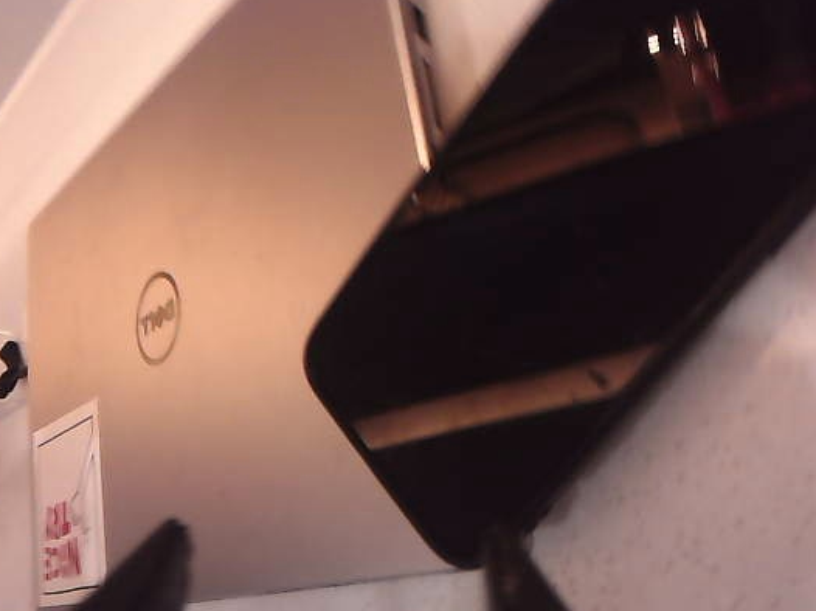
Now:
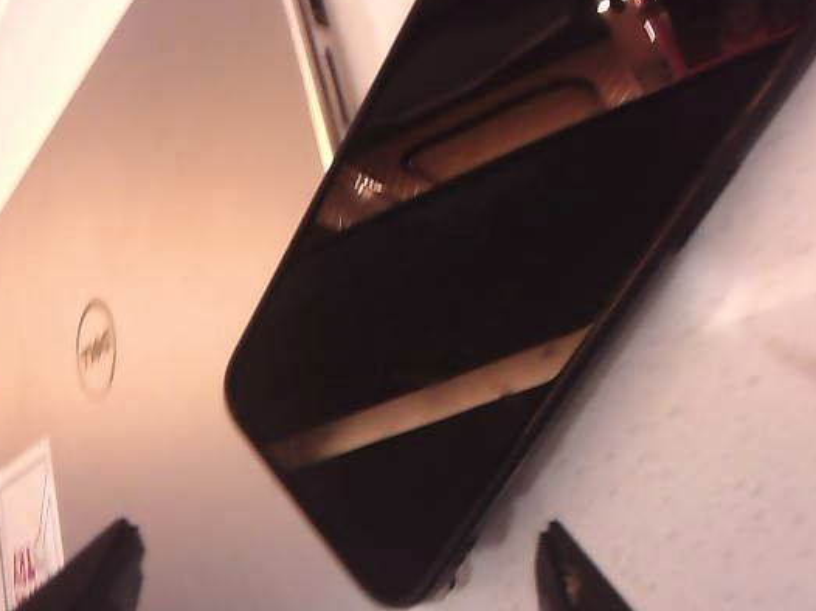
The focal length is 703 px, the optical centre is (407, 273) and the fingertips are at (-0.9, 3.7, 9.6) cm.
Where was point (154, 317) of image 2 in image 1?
[223, 291]
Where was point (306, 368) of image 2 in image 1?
[389, 345]
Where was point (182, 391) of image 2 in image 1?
[247, 363]
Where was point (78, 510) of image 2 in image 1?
[124, 472]
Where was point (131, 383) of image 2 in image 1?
[192, 353]
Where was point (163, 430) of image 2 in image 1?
[224, 398]
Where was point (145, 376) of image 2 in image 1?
[208, 347]
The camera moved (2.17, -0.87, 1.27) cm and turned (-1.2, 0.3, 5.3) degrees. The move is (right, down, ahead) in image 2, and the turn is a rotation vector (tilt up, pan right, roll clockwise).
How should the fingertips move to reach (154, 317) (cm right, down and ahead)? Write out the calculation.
Match in image 1: (223, 291)
Lens distortion: small
Corrected for the turn = (223, 291) rotated by (1.2, -0.3, -5.3) degrees = (221, 293)
Parallax in x = 221 - 154 = 67 px
Pixels from centre = 221 - 407 = -186 px
Depth = (focal length · move right - pixels from centre · move ahead) / parallax = (703 · 2.17 - (-186) · 1.27) / 67 = (1525.51 - (-236.22)) / 67 = 1761.73 / 67 = 26.3 cm
Right of the camera = (x - centre x) · depth / focal length = (154 - 407) · 26.3 / 703 = -9.5 cm
Down from the camera = (y - centre y) · depth / focal length = (317 - 273) · 26.3 / 703 = 1.6 cm
Offset = (right, down, depth) - fingertips = (-9.5, 1.6, 26.3) - (-0.9, 3.7, 9.6) = (-8.6, -2.1, 16.7) cm
Would the fingertips close on that exact spot? no
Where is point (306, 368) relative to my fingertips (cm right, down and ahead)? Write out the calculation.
Match in image 1: (389, 345)
Lens distortion: small
Corrected for the turn = (389, 345) rotated by (1.2, -0.3, -5.3) degrees = (391, 332)
Parallax in x = 391 - 306 = 85 px
Pixels from centre = 391 - 407 = -16 px
Depth = (focal length · move right - pixels from centre · move ahead) / parallax = (703 · 2.17 - (-16) · 1.27) / 85 = (1525.51 - (-20.32)) / 85 = 1545.83 / 85 = 18.2 cm
Right of the camera = (x - centre x) · depth / focal length = (306 - 407) · 18.2 / 703 = -2.6 cm
Down from the camera = (y - centre y) · depth / focal length = (368 - 273) · 18.2 / 703 = 2.5 cm
Offset = (right, down, depth) - fingertips = (-2.6, 2.5, 18.2) - (-0.9, 3.7, 9.6) = (-1.7, -1.2, 8.6) cm
Would the fingertips close on that exact spot? no
